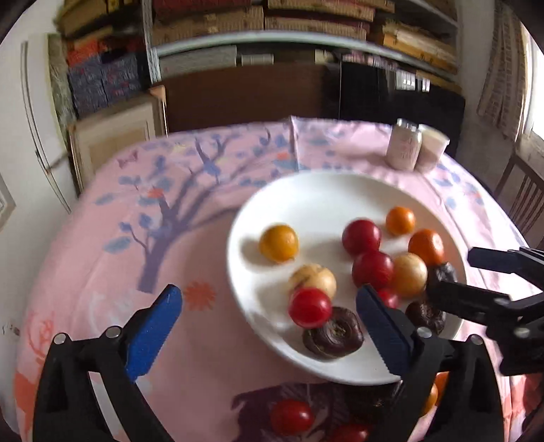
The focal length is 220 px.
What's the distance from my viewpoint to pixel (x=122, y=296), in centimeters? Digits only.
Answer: 18
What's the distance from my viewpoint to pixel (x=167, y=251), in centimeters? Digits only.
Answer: 23
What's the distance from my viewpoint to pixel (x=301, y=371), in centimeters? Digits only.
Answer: 14
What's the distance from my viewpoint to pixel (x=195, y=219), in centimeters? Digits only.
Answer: 27
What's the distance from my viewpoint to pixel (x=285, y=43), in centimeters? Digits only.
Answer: 86
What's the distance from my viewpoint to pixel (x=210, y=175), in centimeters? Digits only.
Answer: 34
